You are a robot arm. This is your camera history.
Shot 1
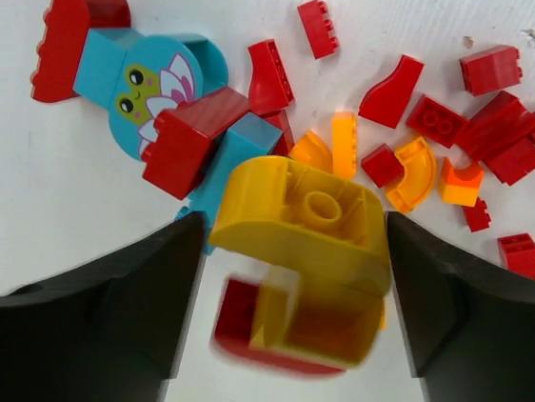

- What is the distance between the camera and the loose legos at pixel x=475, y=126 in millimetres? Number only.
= 174
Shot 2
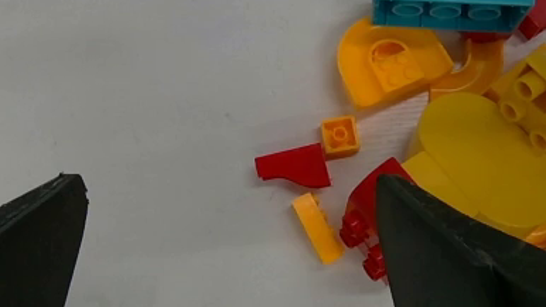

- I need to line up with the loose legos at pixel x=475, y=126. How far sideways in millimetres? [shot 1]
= 85 to the right
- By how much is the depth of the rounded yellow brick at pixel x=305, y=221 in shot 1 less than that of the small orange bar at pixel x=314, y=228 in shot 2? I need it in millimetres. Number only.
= 128
